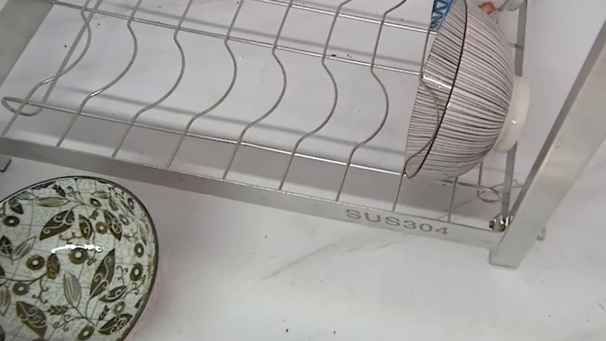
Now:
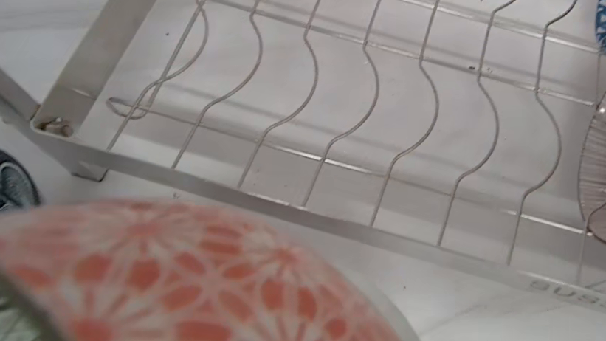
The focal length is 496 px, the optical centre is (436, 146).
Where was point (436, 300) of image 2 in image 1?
[292, 244]
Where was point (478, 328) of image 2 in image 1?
[327, 264]
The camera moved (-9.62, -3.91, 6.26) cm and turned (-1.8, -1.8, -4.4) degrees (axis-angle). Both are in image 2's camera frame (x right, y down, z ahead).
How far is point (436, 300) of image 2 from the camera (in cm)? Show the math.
Match in image 1: (292, 244)
Lens distortion: small, but non-square pixels can throw off triangulation
Estimated depth: about 29.5 cm
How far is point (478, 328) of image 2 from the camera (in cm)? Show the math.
Match in image 1: (327, 264)
Lens distortion: small, but non-square pixels can throw off triangulation
Estimated depth: about 29.1 cm
